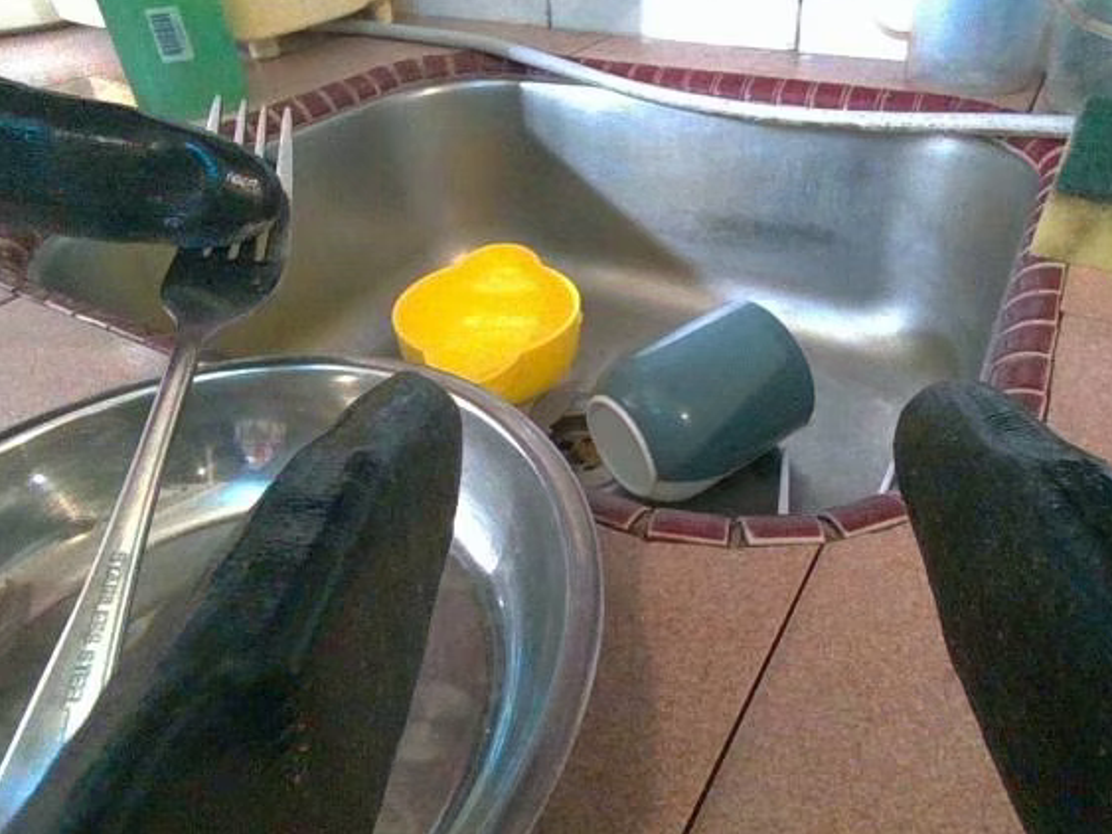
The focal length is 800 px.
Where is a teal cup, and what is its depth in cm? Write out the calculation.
Location: (692, 408)
Opposite edges: (601, 456), (800, 350)
Span in the image = √((800 - 601)² + (456 - 350)²) = 225 px
True span ≈ 11.2 cm
Distance = focal length × true span / span in the image = 800 × 11.2 / 225 = 39.8 cm
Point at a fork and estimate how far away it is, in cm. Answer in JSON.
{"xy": [214, 285], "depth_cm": 18.0}
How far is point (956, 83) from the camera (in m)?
0.425
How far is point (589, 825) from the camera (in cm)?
12.9
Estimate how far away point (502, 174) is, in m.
0.557
